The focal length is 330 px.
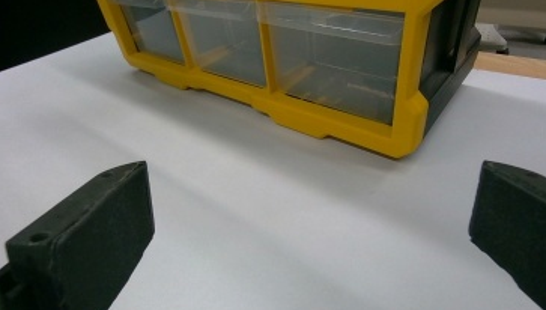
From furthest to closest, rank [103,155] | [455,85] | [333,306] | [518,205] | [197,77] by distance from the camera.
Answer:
[197,77] > [103,155] > [455,85] > [333,306] > [518,205]

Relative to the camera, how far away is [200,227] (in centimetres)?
21.8

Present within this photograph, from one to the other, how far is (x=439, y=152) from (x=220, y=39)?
220 mm

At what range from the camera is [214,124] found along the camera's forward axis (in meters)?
0.319

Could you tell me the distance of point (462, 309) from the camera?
15.4 centimetres

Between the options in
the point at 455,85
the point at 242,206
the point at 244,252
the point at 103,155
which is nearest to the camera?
the point at 244,252

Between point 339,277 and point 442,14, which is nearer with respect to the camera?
point 339,277

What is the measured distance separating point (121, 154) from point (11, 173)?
10.0cm

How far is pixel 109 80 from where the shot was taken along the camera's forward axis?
446 millimetres

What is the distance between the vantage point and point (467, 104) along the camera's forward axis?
0.944ft

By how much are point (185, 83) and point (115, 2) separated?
0.130m

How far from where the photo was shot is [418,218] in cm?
19.9

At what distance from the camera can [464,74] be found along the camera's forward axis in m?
0.292

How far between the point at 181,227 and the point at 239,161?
0.073m

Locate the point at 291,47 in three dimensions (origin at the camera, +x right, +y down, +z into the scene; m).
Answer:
(0.015, -0.087, 0.263)

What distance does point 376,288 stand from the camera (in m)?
0.168

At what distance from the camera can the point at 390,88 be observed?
224 millimetres

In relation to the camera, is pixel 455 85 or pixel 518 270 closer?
pixel 518 270

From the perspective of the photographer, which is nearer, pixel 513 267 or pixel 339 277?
pixel 513 267

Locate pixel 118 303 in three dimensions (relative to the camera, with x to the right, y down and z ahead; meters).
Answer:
(-0.086, 0.082, 0.183)

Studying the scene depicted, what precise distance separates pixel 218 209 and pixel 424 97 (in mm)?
162

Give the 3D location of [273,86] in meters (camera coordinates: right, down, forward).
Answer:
(0.000, -0.062, 0.296)
